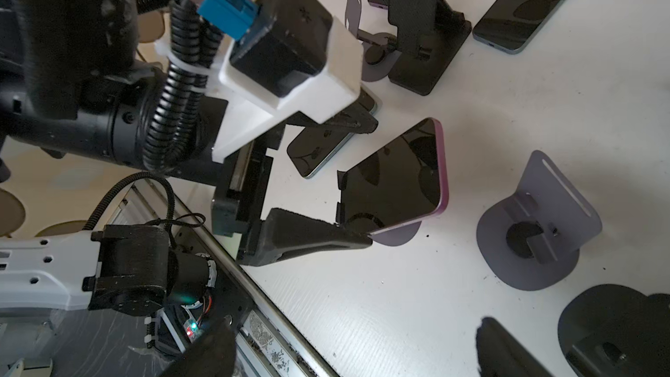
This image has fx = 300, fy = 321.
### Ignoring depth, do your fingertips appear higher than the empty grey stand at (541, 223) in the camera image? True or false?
False.

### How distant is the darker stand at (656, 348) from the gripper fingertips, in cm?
Around 20.1 centimetres to the darker stand at (656, 348).

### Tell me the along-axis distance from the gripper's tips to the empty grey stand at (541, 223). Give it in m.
About 0.139 metres along the axis.

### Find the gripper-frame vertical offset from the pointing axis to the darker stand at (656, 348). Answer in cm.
Move the gripper 8.0 centimetres down.

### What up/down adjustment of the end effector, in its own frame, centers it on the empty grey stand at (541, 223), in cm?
Shift 6.2 centimetres down.

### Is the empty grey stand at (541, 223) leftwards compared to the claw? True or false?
False.

